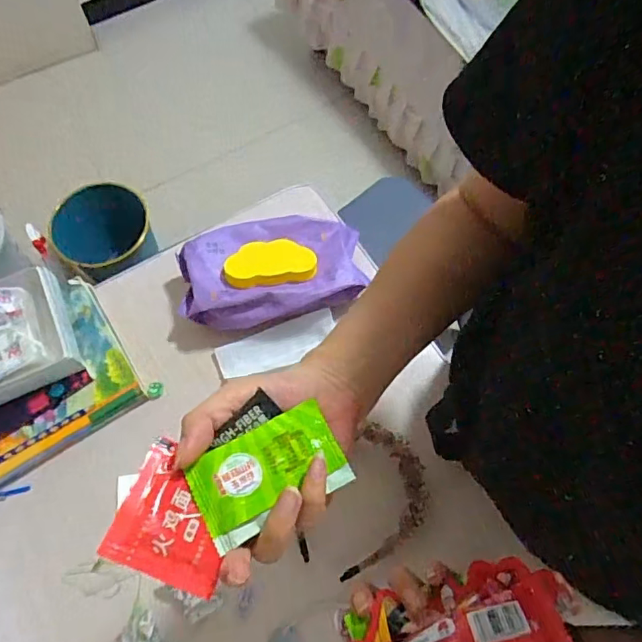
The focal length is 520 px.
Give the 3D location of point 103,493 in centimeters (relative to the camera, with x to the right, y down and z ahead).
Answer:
(-25.2, 20.0, 60.4)

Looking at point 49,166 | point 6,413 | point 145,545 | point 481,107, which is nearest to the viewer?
point 145,545

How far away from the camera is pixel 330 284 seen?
2.102 ft

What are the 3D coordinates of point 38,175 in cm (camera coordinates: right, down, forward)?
(-115.8, -59.4, 213.6)

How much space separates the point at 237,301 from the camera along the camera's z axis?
62.4 cm

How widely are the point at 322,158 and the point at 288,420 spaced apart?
1.55 meters

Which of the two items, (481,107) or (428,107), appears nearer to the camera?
(481,107)

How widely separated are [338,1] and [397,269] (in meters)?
1.55

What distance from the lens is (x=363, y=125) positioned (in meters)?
1.71

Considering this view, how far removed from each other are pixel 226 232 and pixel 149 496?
0.44 metres

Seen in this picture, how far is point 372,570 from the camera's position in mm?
560

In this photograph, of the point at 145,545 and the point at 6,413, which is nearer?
the point at 145,545

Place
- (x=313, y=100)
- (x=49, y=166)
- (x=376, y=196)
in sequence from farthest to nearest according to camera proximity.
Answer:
(x=49, y=166) → (x=313, y=100) → (x=376, y=196)

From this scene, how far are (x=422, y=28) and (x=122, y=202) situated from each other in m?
0.89

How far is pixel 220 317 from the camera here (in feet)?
2.10

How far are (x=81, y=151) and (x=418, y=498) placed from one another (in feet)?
6.70

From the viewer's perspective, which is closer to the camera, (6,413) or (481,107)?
(481,107)

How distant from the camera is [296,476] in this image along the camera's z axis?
0.30 m

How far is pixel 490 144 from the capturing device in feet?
1.21

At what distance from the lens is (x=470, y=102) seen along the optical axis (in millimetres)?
342

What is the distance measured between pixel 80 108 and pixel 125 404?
168.0 cm

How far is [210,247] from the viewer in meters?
0.66

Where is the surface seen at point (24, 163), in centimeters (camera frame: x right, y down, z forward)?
(-113.8, -60.5, 200.2)
